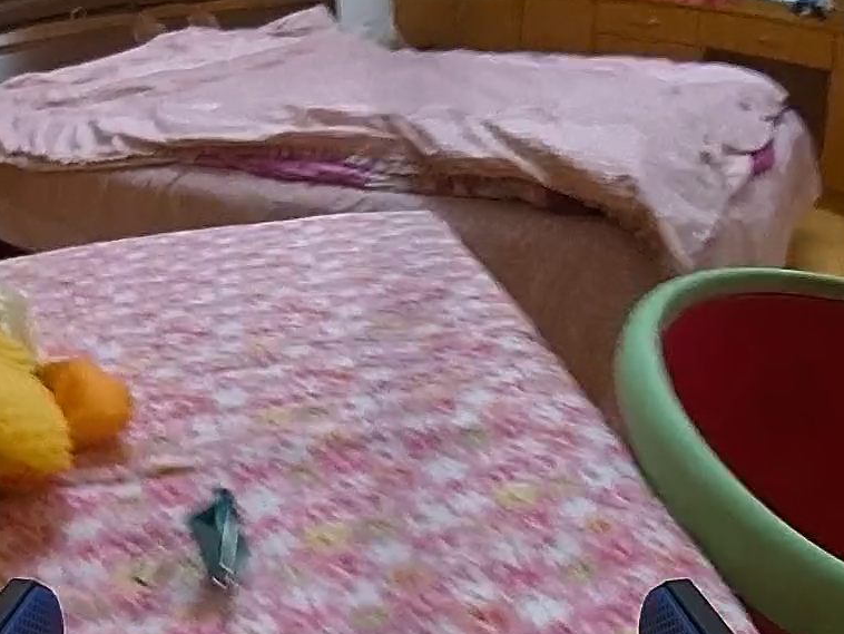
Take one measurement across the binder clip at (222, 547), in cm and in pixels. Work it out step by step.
Physical size: about 2.7 cm
Opposite edges: (209, 503), (235, 591)
Apparent size = sqrt((235 - 209)^2 + (591 - 503)^2) = 92 px
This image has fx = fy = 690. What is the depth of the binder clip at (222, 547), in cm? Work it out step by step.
Distance = focal length * physical size / apparent size = 690 * 2.7 / 92 = 20.3 cm
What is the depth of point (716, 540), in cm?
18.7
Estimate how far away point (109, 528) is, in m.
0.212
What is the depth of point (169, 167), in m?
1.216
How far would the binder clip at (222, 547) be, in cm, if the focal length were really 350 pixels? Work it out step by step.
Distance = focal length * physical size / apparent size = 350 * 2.7 / 92 = 10.3 cm
